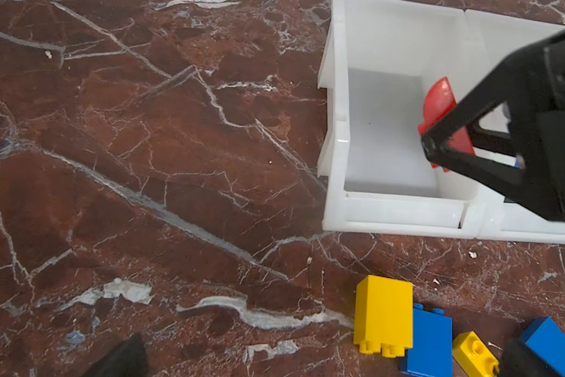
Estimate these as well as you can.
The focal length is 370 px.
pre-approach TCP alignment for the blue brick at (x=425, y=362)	Right by 0.071 m / down by 0.139 m.
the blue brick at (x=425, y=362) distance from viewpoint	0.245 m.
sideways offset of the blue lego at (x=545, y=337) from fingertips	Right by 0.165 m.
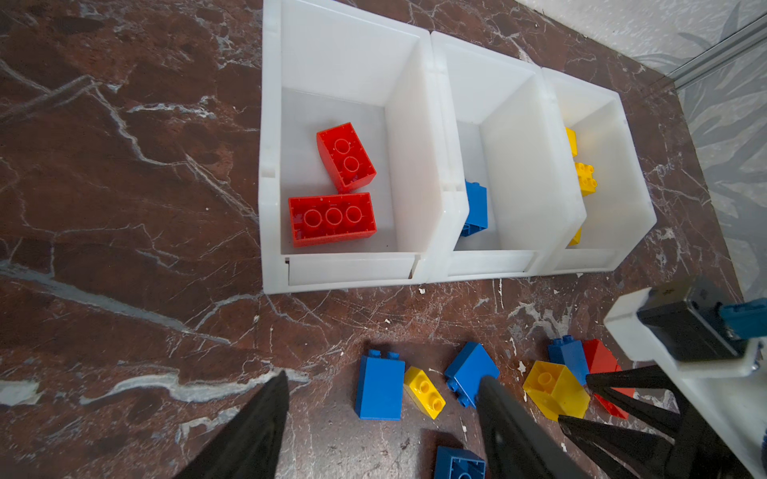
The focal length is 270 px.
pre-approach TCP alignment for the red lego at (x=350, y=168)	Left by 0.027 m / up by 0.034 m.
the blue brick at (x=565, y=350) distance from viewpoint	0.271 m.
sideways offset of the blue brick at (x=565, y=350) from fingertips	Right by 0.186 m.
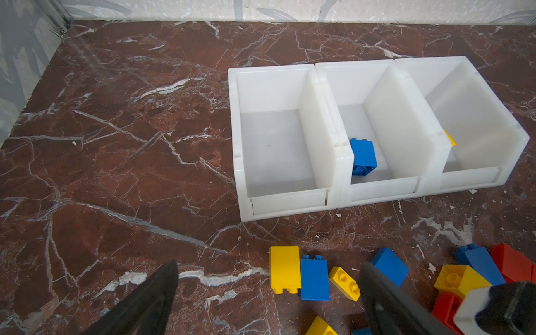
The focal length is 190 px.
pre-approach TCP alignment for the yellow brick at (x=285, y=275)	Right by 0.020 m / down by 0.098 m.
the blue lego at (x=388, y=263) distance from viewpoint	0.224 m.
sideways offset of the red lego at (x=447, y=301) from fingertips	Right by 0.202 m.
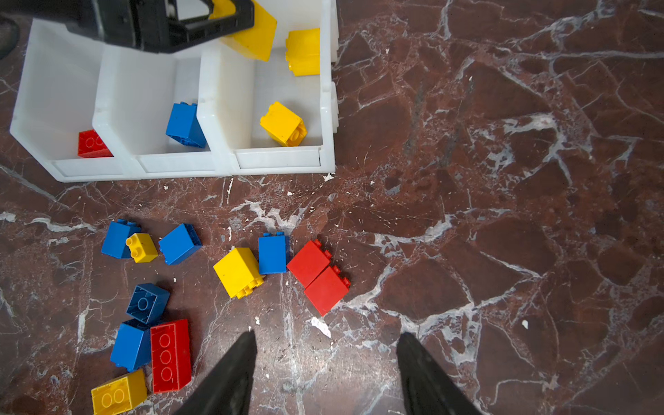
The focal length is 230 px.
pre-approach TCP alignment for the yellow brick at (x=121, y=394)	Left by 0.228 m / down by 0.201 m.
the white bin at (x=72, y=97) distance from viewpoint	0.311 m.
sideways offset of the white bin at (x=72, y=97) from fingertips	Left by 0.340 m.
